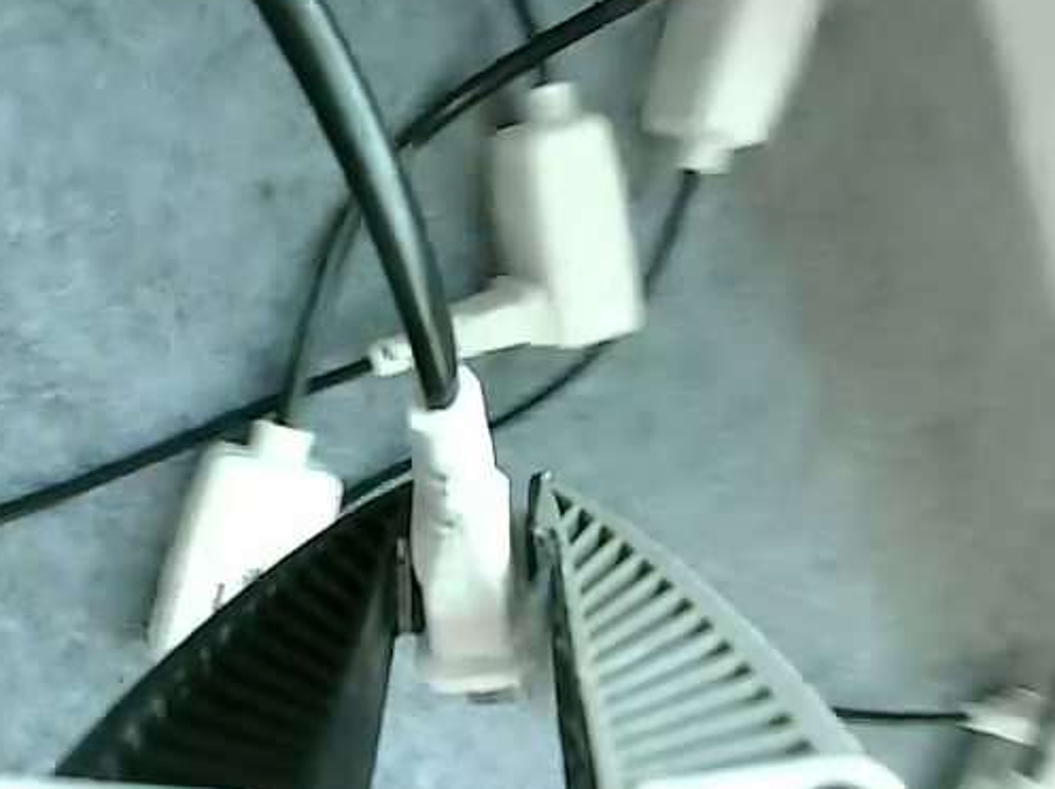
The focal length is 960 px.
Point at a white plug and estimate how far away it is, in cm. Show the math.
Location: (463, 582)
Edges: (411, 534), (511, 527)
Size in pixels = sqrt((511 - 411)**2 + (534 - 527)**2) = 100 px
True size ~ 1.2 cm
Distance = focal length * true size / size in pixels = 960 * 1.2 / 100 = 11.5 cm
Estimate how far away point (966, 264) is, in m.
0.310
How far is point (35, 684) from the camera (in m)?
0.209
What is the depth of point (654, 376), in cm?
26.7
